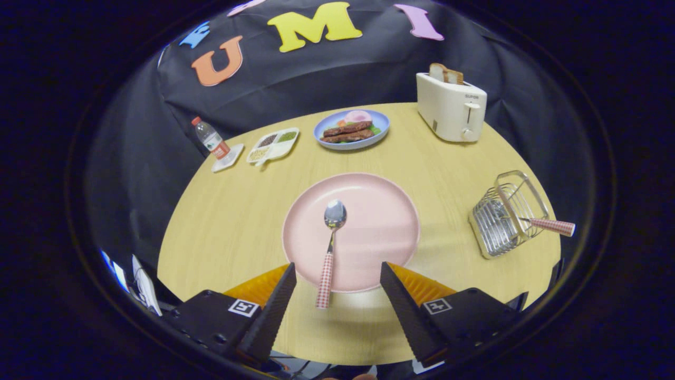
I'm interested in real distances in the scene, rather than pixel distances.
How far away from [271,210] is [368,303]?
0.251 meters

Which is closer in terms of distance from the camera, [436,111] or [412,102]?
[436,111]

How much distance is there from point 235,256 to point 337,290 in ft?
0.658

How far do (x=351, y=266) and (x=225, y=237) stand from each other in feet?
0.854

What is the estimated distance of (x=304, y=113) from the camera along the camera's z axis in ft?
2.146

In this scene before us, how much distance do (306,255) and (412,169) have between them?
10.21 inches

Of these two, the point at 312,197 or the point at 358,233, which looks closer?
the point at 358,233

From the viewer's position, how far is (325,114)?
558 millimetres

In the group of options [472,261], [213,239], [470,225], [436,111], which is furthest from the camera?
[436,111]

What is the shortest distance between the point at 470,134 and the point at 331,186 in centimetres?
34.8

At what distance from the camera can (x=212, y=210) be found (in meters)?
0.341

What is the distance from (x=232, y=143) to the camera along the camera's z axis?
589 mm

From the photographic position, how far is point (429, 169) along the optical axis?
0.998ft

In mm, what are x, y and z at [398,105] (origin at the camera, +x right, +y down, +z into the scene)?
(206, -363, 516)

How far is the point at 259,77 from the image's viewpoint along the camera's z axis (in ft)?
1.584

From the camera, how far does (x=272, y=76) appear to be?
0.493 m

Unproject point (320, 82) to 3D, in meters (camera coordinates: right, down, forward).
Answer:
(-0.087, -0.511, 0.538)

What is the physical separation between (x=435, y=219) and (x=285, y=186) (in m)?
0.295

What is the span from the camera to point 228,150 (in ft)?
1.501

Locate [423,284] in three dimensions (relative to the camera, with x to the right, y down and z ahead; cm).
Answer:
(5.7, 7.4, 9.2)

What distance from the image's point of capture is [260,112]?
62.7cm

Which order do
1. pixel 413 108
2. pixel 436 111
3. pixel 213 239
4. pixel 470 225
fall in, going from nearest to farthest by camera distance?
pixel 470 225
pixel 213 239
pixel 436 111
pixel 413 108
